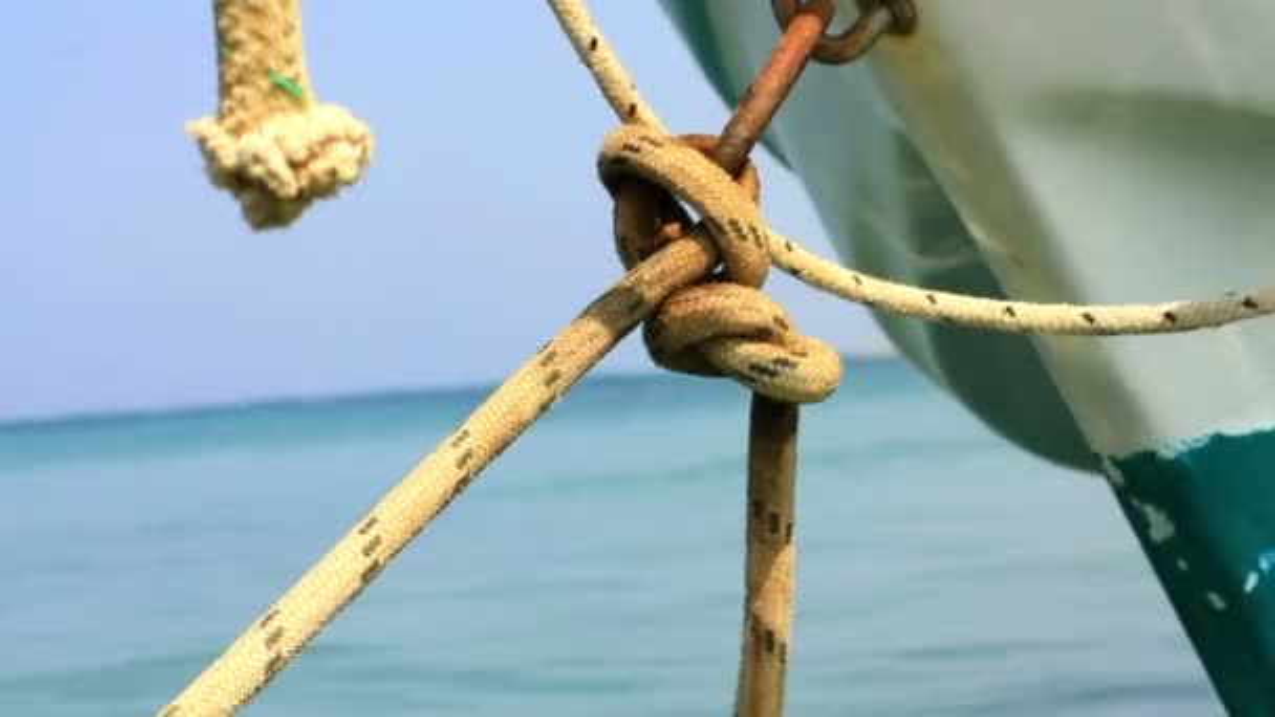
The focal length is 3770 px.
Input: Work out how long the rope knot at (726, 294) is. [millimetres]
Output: Somewhere around 92 millimeters.
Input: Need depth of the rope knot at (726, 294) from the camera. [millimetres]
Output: I'd estimate 1084 millimeters.
